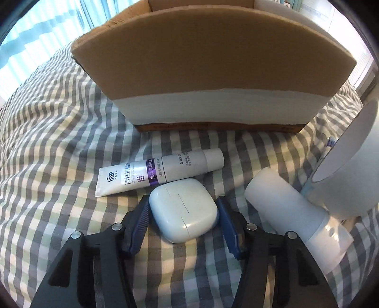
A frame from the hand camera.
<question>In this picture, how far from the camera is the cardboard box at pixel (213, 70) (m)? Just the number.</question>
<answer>0.065</answer>
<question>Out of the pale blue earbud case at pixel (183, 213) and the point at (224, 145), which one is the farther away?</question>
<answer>point at (224, 145)</answer>
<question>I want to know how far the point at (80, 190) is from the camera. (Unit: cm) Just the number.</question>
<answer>9.9</answer>
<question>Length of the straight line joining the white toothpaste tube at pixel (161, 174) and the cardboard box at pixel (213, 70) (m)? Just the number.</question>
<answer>0.082</answer>
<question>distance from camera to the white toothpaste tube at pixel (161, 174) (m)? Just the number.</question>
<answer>0.114</answer>
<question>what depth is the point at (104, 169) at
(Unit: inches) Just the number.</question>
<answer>4.8</answer>
